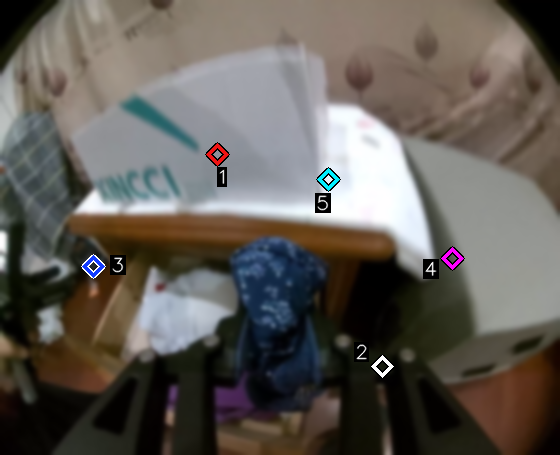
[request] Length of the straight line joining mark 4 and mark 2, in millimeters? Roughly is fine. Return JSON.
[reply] {"estimate_mm": 159}
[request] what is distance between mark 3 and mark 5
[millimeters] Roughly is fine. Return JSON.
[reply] {"estimate_mm": 1163}
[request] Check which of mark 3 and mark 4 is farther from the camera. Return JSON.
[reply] {"estimate": "mark 3"}
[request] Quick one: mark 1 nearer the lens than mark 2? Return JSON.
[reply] {"estimate": false}
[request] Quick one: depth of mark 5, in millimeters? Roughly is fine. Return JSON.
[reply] {"estimate_mm": 179}
